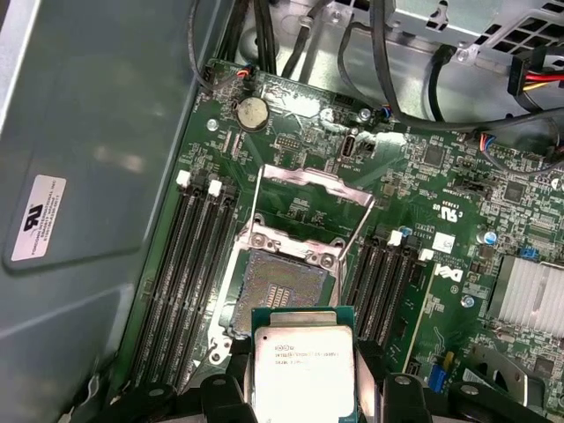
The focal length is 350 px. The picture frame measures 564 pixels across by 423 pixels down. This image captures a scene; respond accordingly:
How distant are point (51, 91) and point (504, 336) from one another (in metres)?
0.28

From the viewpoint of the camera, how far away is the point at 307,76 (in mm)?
245

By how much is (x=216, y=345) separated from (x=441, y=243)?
0.16m

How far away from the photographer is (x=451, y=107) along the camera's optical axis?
241mm

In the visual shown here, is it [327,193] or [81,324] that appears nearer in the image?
[81,324]

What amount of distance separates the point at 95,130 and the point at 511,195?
245 mm

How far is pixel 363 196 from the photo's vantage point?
0.22m

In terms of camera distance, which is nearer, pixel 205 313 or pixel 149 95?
pixel 149 95

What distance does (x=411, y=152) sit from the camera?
230 mm

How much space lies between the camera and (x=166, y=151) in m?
0.21

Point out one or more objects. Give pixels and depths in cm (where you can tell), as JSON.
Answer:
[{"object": "grey case wall", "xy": [89, 177], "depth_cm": 14.3}, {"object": "green motherboard", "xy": [300, 145], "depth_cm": 23.0}, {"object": "cpu cover", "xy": [316, 178]}, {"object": "thin lever rod", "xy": [353, 236]}]

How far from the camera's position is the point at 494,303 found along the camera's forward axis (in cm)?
22.3

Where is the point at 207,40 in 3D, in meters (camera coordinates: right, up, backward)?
(-0.048, 0.113, -0.224)

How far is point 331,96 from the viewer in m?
0.23

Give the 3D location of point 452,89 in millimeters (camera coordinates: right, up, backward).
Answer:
(119, 89, -241)

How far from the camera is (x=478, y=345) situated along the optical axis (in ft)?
0.66

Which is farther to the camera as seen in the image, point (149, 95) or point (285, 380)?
point (149, 95)

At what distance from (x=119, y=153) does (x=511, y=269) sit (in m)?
0.23
